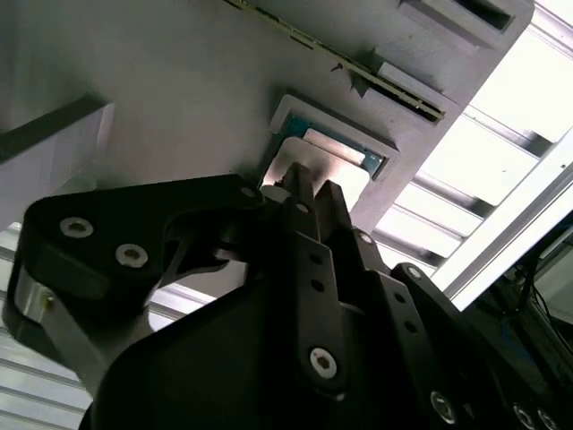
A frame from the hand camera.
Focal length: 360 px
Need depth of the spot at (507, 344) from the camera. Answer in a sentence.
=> The distance from the camera to the spot at (507, 344) is 1463mm.
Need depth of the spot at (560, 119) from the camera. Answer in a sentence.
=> The distance from the camera to the spot at (560, 119) is 163mm.
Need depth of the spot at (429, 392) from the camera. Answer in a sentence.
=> The distance from the camera to the spot at (429, 392) is 68mm.
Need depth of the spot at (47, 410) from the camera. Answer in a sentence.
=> The distance from the camera to the spot at (47, 410) is 310mm.
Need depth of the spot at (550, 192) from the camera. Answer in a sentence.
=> The distance from the camera to the spot at (550, 192) is 182mm.
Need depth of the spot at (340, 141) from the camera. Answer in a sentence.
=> The distance from the camera to the spot at (340, 141) is 156mm.
